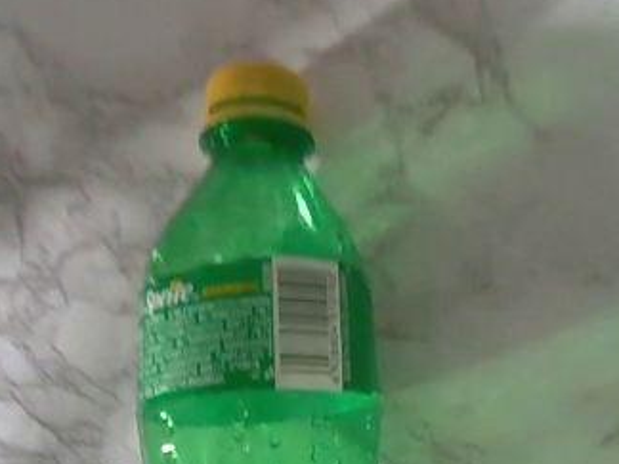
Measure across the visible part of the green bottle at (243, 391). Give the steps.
Physical span: about 5.7 cm
Edges: (138, 391), (379, 391)
Span in the image = 379 - 138 = 241 px
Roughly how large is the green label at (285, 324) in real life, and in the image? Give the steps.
Physical span: about 5.5 cm
Edges: (141, 331), (372, 321)
Span in the image = sqrt((372 - 141)^2 + (331 - 321)^2) = 231 px
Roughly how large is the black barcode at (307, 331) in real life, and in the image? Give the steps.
Physical span: about 3.1 cm
Edges: (305, 258), (309, 387)
Span in the image = sqrt((309 - 305)^2 + (387 - 258)^2) = 129 px
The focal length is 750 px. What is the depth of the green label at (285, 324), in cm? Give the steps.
Depth = focal length * physical span / span in the image = 750 * 5.5 / 231 = 17.9 cm
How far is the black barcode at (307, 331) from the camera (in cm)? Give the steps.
Depth = focal length * physical span / span in the image = 750 * 3.1 / 129 = 18.0 cm
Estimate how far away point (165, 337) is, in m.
0.172
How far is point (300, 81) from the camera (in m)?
0.215
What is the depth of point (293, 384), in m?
0.168
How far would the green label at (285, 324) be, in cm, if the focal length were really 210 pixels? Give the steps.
Depth = focal length * physical span / span in the image = 210 * 5.5 / 231 = 5.0 cm
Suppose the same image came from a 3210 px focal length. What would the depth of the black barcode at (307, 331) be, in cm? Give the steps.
Depth = focal length * physical span / span in the image = 3210 * 3.1 / 129 = 77.1 cm
